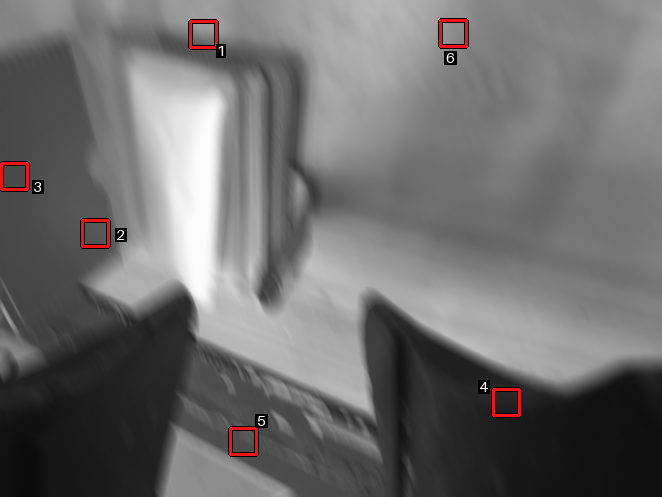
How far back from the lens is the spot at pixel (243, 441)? 31cm
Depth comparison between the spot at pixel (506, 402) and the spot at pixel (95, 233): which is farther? the spot at pixel (95, 233)
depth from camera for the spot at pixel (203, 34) 15cm
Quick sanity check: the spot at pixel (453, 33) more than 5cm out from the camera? yes
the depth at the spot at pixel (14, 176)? 15cm
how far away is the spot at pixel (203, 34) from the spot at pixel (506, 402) 15cm
